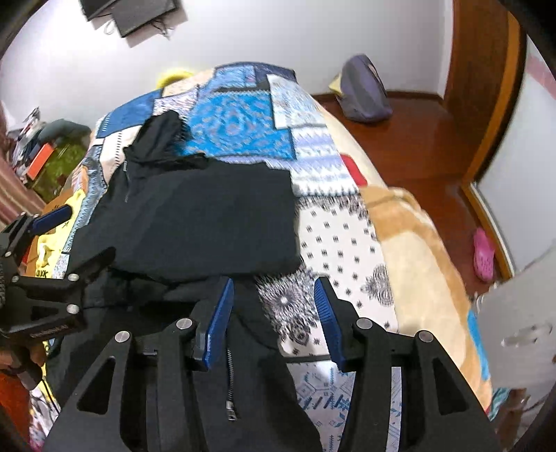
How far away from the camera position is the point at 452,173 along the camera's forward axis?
0.840m

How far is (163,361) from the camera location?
0.053m

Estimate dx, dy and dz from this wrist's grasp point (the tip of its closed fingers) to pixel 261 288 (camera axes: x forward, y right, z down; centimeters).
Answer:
(11.4, -1.3, 3.0)

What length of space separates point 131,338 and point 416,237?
0.291 metres

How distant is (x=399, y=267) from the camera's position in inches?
8.22

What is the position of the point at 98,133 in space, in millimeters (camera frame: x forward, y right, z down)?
(487, -578, -325)

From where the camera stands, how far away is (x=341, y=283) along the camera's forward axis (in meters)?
0.221

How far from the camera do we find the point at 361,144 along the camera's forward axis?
103.8 centimetres

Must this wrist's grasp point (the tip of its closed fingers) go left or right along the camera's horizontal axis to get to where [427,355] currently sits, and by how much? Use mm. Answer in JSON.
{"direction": "right", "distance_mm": 54}

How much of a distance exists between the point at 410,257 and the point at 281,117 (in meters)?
0.396

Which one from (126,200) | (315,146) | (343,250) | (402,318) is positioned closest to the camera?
(402,318)

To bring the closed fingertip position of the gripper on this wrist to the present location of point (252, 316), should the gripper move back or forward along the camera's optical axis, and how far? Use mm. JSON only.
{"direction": "forward", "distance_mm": 70}

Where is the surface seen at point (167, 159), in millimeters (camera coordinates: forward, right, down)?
(321, -177, -121)

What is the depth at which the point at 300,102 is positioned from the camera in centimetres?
45.9

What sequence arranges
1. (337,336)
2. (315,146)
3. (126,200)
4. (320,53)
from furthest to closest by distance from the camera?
(320,53)
(315,146)
(126,200)
(337,336)

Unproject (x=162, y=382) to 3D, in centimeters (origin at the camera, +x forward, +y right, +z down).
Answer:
(4.5, -3.2, 4.4)

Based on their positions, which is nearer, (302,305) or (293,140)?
(302,305)

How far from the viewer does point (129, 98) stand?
3.443 feet

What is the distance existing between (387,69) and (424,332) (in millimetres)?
1755

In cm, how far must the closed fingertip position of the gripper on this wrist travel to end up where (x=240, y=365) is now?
9.8

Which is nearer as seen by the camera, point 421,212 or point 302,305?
point 302,305

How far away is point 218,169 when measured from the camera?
33.2cm

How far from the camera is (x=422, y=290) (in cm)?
18.9

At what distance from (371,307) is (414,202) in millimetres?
208

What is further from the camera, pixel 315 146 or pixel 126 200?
pixel 315 146

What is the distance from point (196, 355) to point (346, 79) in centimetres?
146.1

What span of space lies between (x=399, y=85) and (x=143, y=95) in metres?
1.691
